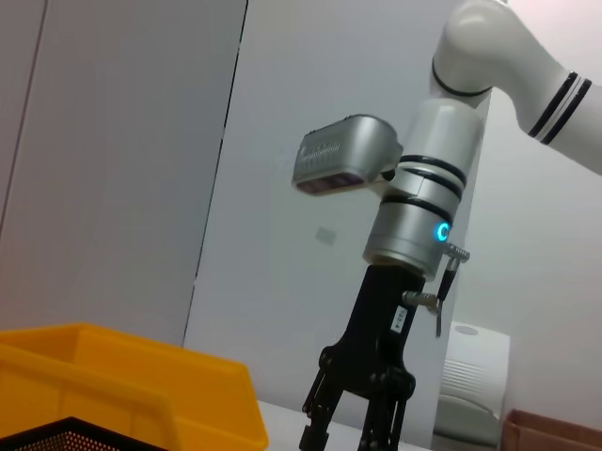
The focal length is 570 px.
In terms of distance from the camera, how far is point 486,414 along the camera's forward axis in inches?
93.57

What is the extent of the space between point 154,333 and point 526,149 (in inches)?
81.76

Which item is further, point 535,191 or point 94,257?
point 535,191

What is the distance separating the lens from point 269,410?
0.794m

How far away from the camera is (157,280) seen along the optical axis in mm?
809

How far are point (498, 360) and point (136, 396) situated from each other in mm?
2305

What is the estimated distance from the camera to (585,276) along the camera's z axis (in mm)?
2416

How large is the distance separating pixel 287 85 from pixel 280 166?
5.03 inches

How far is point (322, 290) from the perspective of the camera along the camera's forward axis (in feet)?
2.838

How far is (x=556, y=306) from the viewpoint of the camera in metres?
2.454

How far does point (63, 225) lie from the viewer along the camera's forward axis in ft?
2.005

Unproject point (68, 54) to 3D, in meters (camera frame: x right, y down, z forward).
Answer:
(-0.227, -0.174, 0.580)

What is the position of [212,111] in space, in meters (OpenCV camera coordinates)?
(-0.127, -0.180, 0.881)

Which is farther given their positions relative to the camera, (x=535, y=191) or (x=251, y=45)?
(x=535, y=191)

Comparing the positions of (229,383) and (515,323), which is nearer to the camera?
(229,383)

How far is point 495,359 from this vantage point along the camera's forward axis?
2.442 m

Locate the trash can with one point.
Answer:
(141, 385)

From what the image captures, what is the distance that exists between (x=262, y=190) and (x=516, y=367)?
6.513ft
